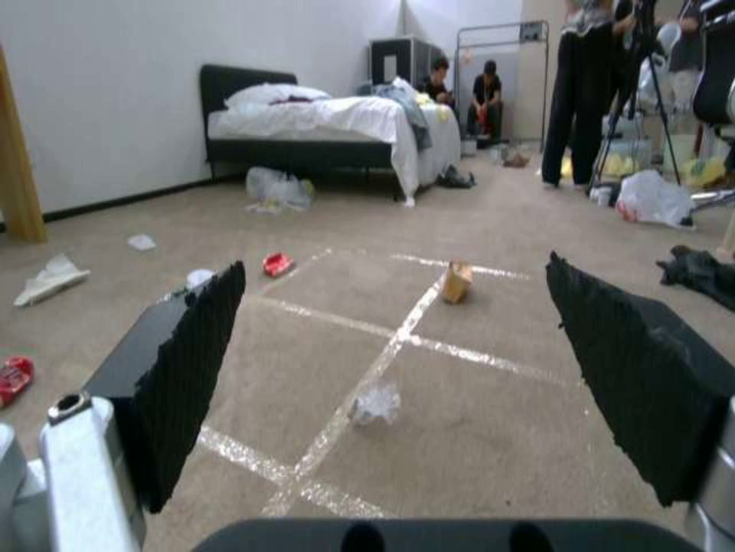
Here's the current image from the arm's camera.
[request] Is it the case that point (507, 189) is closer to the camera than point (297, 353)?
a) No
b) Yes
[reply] a
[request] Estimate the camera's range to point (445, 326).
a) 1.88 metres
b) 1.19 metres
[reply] b
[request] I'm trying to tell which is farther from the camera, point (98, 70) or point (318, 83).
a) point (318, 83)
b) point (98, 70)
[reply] a
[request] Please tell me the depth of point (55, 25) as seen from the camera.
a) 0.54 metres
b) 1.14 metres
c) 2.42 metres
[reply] c
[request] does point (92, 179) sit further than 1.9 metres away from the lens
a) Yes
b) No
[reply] a
